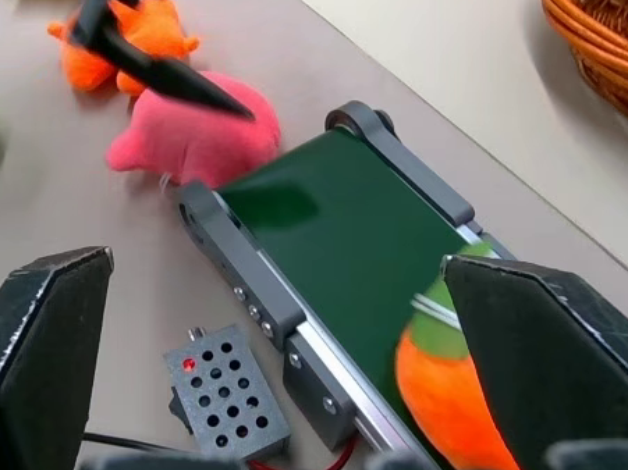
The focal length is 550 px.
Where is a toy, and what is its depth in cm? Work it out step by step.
Pixel: (184, 141)
Edge pixels: (132, 114), (278, 146)
Size in the image = √((278 - 132)² + (146 - 114)²) = 149 px
Real size ≈ 9.0 cm
Depth = focal length × real size / size in the image = 550 × 9.0 / 149 = 33.2 cm
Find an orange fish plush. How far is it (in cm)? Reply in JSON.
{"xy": [151, 28], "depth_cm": 38.3}
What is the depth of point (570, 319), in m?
0.068
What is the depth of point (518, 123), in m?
0.371
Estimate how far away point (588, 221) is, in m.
0.325
